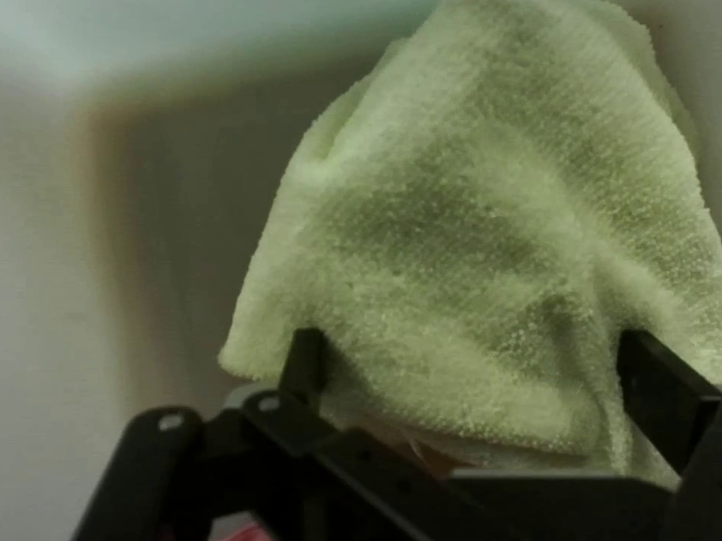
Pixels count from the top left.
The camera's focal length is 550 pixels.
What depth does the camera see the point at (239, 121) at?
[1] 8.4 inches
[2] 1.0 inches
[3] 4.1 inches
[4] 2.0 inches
1
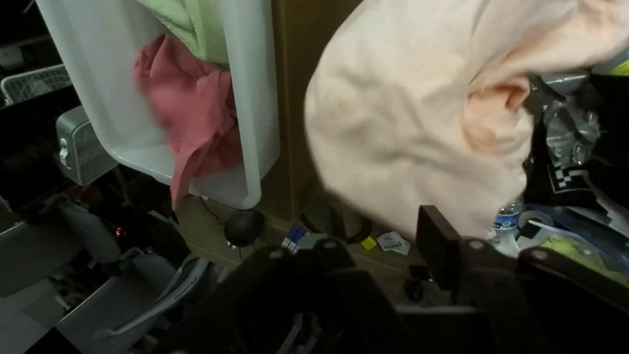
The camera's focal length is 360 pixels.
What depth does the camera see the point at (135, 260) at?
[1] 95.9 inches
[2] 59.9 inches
1
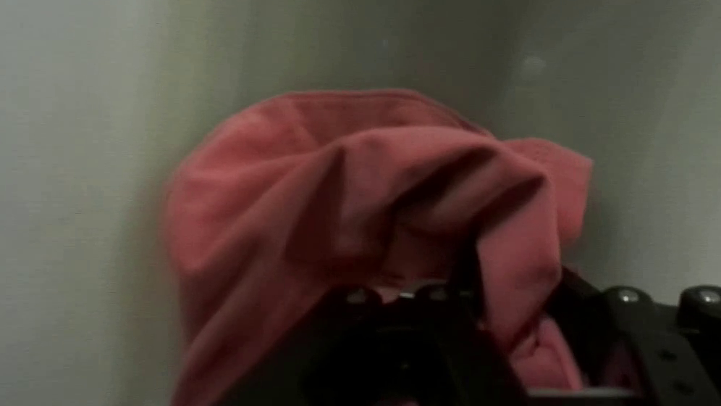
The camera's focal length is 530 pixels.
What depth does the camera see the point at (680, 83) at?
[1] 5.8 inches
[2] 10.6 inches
1
